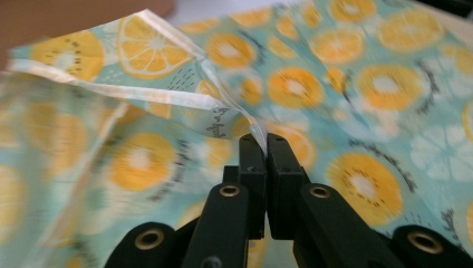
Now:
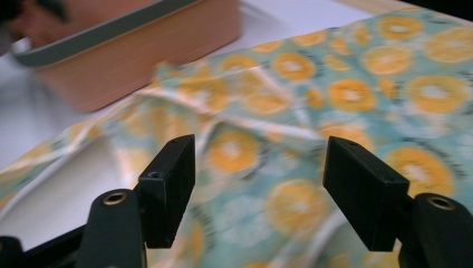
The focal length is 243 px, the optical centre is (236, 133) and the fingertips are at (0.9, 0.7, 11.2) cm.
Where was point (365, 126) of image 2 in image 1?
[308, 127]
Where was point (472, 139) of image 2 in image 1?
[425, 142]
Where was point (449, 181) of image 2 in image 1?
[399, 195]
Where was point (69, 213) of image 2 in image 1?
out of view
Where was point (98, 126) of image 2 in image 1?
out of view
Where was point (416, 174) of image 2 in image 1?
[364, 187]
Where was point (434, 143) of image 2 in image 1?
[384, 147]
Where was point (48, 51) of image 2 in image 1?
out of view
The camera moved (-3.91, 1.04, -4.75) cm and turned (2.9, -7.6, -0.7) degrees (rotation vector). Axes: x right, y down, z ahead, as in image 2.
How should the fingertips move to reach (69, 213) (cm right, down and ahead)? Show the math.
Match in image 1: out of view, so can't triangulate
Estimated depth ≈ 20.3 cm
Right of the camera = (x - centre x) · depth / focal length = (69 - 236) · 20.3 / 243 = -14.0 cm
Down from the camera = (y - centre y) · depth / focal length = (213 - 133) · 20.3 / 243 = 6.7 cm
From the fingertips = (right, down, depth) - fingertips = (-14.0, 6.7, 20.3) - (0.9, 0.7, 11.2) = (-14.9, 6.0, 9.1) cm
Between the fingers? no
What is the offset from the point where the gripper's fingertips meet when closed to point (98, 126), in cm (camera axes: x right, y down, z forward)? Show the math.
Match in image 1: out of view, so can't triangulate
Estimated depth ≈ 24.1 cm
Right of the camera = (x - centre x) · depth / focal length = (98 - 236) · 24.1 / 243 = -13.7 cm
Down from the camera = (y - centre y) · depth / focal length = (126 - 133) · 24.1 / 243 = -0.7 cm
From the fingertips = (right, down, depth) - fingertips = (-13.7, -0.7, 24.1) - (0.9, 0.7, 11.2) = (-14.6, -1.4, 12.9) cm
Between the fingers? no
